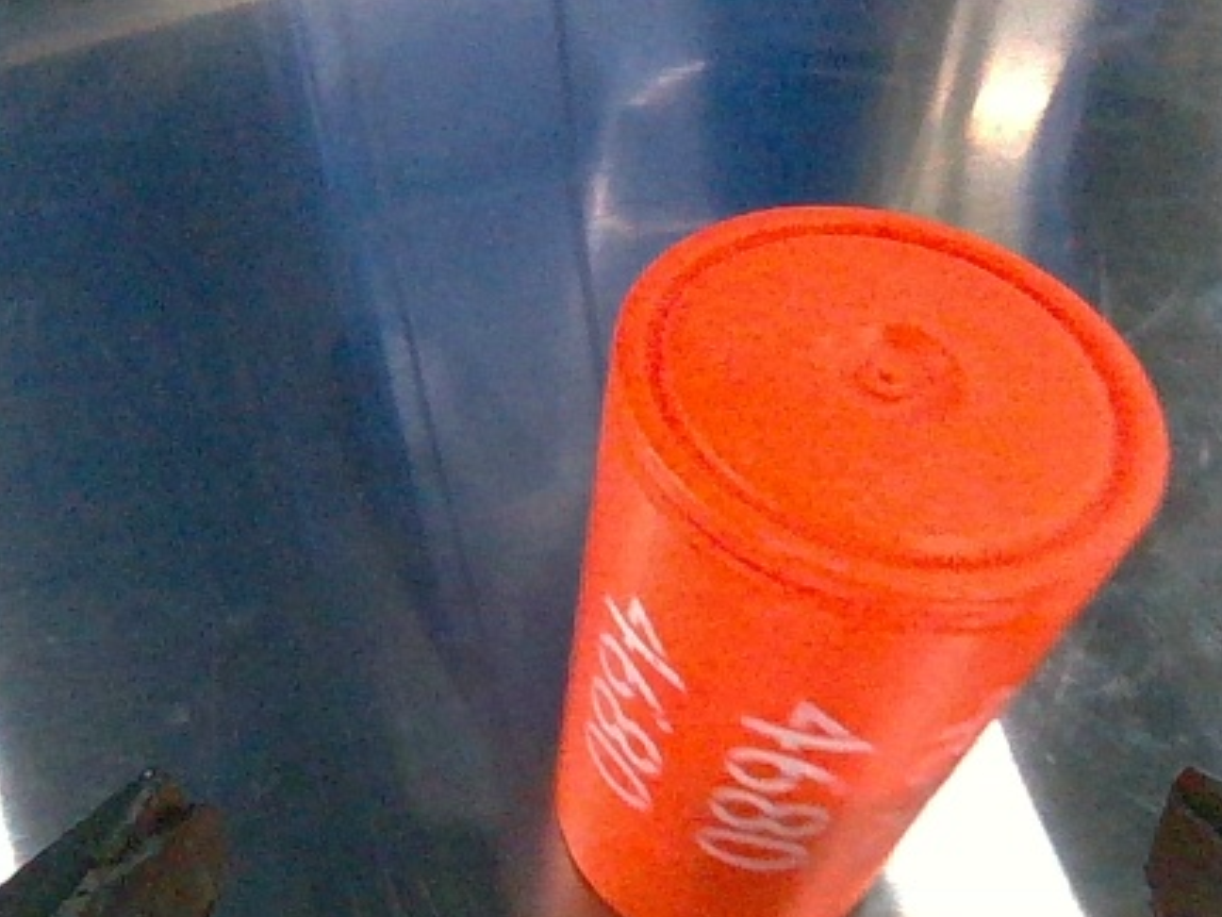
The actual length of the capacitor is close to 0.084 metres.
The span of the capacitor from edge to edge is 0.046 metres.
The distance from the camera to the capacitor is 0.087 metres.
